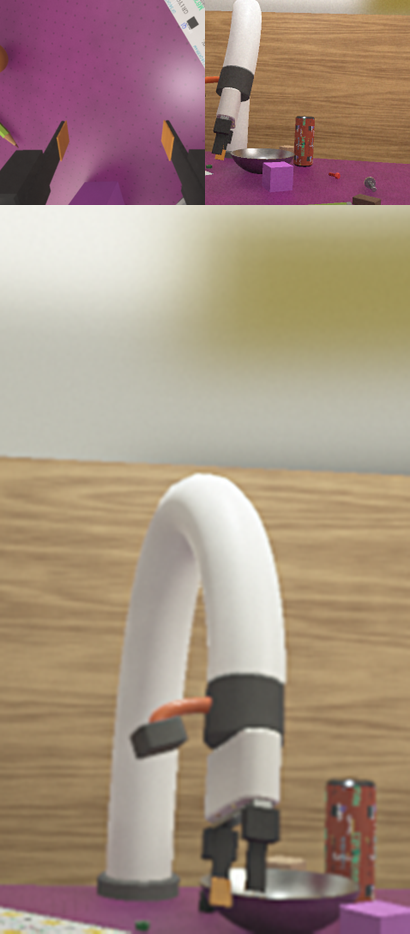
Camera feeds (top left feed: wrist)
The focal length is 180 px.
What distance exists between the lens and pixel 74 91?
0.666 ft

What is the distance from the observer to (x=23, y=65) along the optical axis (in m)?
0.223

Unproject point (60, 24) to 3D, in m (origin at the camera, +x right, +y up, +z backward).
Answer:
(-0.045, 0.083, -0.190)

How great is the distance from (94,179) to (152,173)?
7.6cm

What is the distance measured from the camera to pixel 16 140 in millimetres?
261

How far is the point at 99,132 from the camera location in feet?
0.668

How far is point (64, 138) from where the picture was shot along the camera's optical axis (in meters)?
0.125

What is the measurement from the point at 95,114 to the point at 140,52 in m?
0.084

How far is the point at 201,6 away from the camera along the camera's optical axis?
13.6 cm

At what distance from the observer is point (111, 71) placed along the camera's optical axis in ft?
0.589

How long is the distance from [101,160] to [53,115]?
0.080 meters

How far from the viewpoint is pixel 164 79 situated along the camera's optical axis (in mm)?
161

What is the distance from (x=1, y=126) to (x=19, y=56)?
0.106 meters

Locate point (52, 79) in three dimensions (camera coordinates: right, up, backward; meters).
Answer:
(-0.059, 0.027, -0.211)

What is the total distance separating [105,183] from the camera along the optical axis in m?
0.214

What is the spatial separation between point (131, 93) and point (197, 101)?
2.45 inches

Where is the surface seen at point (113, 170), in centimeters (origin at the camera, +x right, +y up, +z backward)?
(1.3, -8.0, -20.8)
